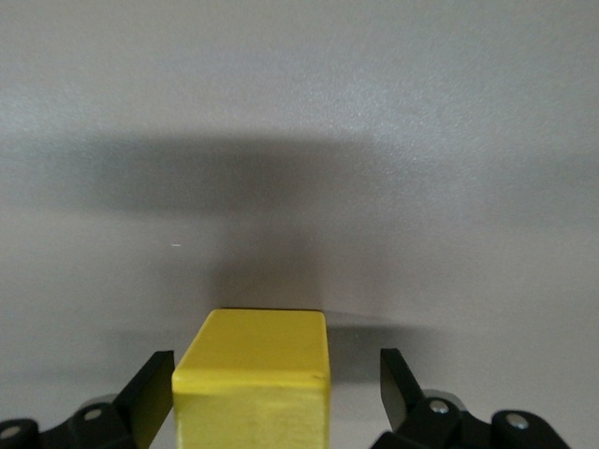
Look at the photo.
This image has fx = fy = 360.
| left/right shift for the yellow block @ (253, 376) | 5 mm left |
